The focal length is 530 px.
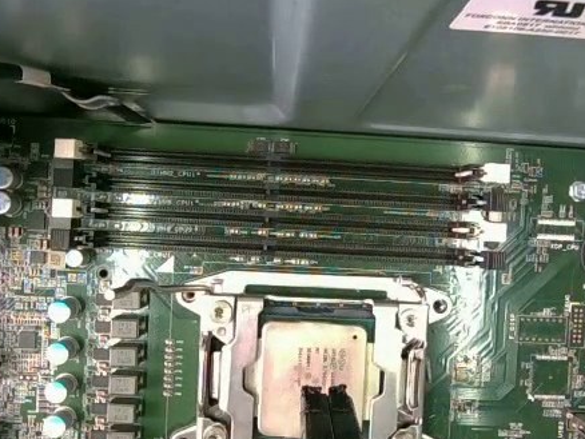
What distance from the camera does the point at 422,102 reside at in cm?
15.6

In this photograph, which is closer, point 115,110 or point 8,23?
point 8,23

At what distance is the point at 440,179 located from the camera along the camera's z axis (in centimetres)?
19.9

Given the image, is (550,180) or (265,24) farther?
(550,180)

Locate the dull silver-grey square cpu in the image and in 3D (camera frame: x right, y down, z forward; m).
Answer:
(321, 358), at (0.011, 0.051, 0.193)

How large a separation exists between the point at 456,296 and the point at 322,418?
0.268 ft

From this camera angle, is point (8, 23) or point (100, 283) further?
point (100, 283)

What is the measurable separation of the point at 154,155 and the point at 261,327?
0.075 meters

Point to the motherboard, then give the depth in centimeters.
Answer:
[541, 344], 20.3 centimeters

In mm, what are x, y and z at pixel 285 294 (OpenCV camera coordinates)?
(-3, 28, 199)

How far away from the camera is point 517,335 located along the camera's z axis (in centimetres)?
20.3

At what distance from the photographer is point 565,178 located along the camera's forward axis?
204 millimetres

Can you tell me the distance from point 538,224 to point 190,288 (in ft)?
0.447

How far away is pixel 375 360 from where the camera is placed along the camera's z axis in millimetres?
193

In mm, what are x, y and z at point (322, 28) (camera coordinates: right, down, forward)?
(6, -37, 104)

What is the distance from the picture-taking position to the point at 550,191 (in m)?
0.204

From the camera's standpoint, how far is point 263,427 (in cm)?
19.2

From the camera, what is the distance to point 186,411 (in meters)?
0.199

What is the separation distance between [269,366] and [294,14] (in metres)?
0.131
